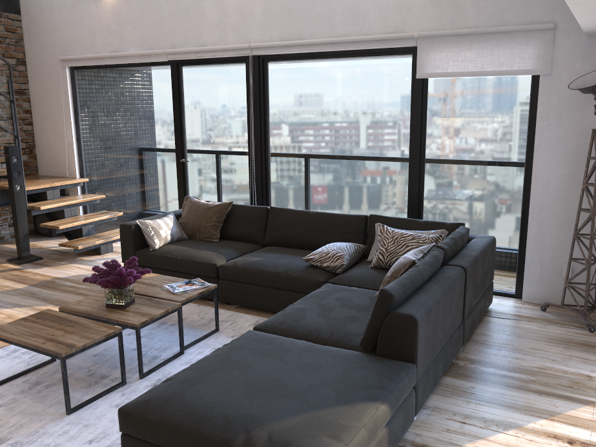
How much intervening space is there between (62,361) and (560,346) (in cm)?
307

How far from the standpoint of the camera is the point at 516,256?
4698 millimetres

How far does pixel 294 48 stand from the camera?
17.2 ft

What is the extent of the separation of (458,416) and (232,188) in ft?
12.0

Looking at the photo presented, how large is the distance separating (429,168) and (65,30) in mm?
4504

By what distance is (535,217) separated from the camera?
4488 mm

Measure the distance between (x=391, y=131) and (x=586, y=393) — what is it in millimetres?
2682

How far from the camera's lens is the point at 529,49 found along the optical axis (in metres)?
4.29

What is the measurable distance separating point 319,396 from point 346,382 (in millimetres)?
181

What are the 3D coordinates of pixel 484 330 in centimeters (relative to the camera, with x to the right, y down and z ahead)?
(133, 77, 406)

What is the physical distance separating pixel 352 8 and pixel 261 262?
91.0 inches

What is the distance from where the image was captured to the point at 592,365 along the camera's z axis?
3.50 metres

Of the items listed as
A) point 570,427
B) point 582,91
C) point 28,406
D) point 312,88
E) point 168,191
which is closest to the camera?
point 570,427

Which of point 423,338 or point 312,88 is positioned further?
point 312,88

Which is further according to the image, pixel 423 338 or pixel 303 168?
pixel 303 168

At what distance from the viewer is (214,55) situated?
18.7ft

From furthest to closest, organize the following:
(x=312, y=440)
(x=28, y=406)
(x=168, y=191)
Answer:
1. (x=168, y=191)
2. (x=28, y=406)
3. (x=312, y=440)

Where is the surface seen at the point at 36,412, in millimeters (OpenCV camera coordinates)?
(-1387, 1004, 3036)

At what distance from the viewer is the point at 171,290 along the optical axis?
3.88 meters

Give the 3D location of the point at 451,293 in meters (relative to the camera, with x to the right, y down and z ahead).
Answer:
(0.89, 0.41, 3.31)

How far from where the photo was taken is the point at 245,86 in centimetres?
568

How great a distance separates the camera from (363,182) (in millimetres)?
5249

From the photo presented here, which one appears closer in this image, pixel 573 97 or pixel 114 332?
pixel 114 332
